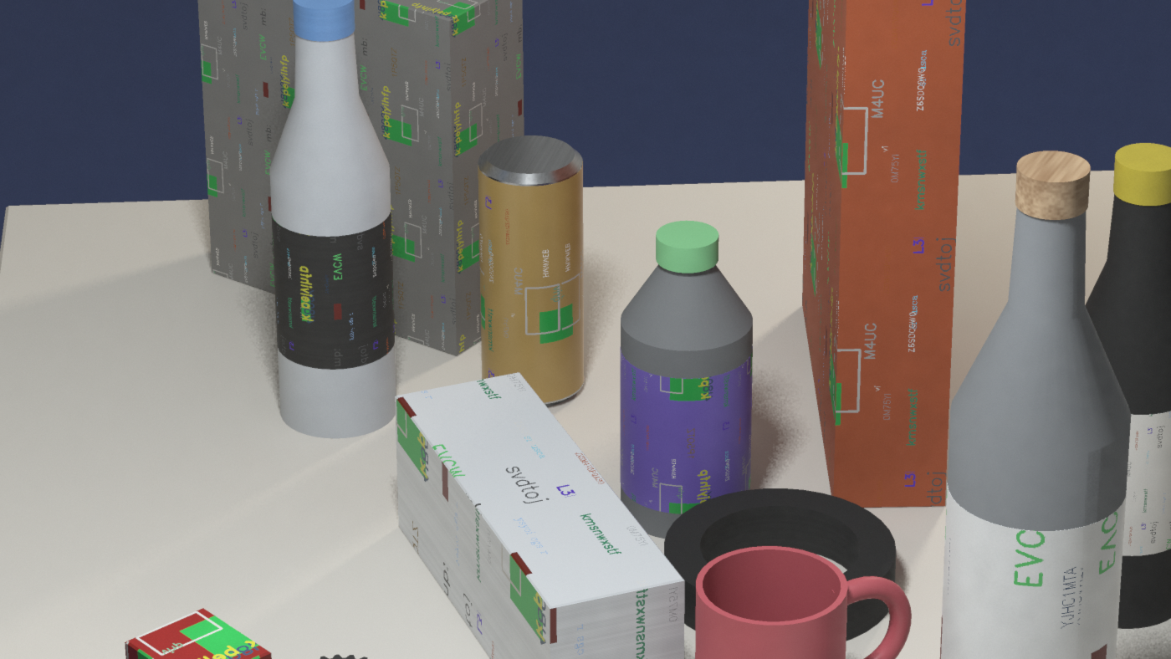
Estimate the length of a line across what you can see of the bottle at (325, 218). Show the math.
Actual span ~ 5.9 cm
Endpoints: (272, 220), (391, 216)
Span in pixels = sqrt((391 - 272)**2 + (220 - 216)**2) = 119 px
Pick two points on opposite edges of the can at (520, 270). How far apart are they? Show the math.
Actual span ~ 5.2 cm
Endpoints: (480, 271), (583, 270)
Span in pixels = sqrt((583 - 480)**2 + (271 - 270)**2) = 103 px
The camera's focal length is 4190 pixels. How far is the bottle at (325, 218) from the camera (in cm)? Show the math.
Distance = focal length * actual span / span in pixels = 4190 * 5.9 / 119 = 207.7 cm
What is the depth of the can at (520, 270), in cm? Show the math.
Distance = focal length * actual span / span in pixels = 4190 * 5.2 / 103 = 211.5 cm
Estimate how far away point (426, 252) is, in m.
2.189
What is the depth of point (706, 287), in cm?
199.4
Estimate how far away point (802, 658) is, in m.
1.837
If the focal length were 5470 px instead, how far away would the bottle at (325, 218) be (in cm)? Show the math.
Distance = focal length * actual span / span in pixels = 5470 * 5.9 / 119 = 271.2 cm
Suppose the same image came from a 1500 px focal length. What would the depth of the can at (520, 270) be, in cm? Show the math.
Distance = focal length * actual span / span in pixels = 1500 * 5.2 / 103 = 75.7 cm
